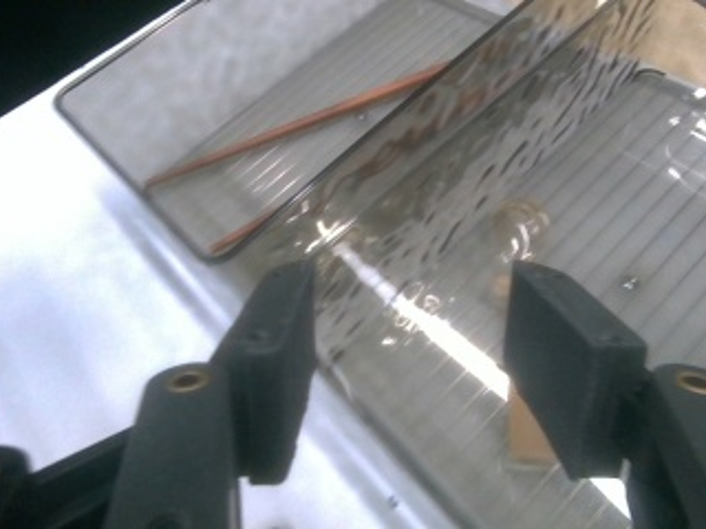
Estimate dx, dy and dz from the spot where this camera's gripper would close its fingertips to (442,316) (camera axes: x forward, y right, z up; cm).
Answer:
(11.6, 3.0, -1.6)

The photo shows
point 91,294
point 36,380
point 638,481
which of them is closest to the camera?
point 638,481

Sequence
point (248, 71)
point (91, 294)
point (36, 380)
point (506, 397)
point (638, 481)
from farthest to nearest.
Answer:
point (248, 71) > point (91, 294) > point (36, 380) > point (506, 397) > point (638, 481)

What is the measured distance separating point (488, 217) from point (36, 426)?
0.830 feet

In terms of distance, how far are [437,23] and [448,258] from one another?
0.617ft

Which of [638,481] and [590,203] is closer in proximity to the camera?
[638,481]

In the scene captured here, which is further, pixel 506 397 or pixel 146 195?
pixel 146 195

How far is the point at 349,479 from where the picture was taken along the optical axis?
7.93 inches

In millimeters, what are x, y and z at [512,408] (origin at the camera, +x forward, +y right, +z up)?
(191, 65, -58)

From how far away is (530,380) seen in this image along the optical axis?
0.088m

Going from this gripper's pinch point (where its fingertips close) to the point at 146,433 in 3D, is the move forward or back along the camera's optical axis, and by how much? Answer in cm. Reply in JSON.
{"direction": "back", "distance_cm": 5.4}

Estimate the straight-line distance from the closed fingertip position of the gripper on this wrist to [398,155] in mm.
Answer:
101

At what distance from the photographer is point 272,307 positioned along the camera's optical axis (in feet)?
0.270

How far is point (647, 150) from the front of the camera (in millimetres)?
249

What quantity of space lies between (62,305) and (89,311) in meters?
0.020

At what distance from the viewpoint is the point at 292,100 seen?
32.2 cm

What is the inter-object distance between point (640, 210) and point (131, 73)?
0.277 m

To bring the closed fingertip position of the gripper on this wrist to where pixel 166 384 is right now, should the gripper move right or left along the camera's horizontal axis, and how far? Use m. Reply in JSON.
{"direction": "left", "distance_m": 0.038}

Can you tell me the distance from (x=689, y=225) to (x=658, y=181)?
0.028 metres

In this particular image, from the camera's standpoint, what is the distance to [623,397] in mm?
69

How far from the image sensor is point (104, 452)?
64mm

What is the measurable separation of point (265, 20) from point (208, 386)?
29.4 centimetres

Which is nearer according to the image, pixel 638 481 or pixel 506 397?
pixel 638 481

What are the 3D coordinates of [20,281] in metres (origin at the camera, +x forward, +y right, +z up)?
(0.294, -0.201, -0.010)

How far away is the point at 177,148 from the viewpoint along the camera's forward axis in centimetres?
31.1

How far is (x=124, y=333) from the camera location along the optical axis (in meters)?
0.260

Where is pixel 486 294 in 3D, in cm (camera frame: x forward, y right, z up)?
(22.8, 6.4, -1.4)
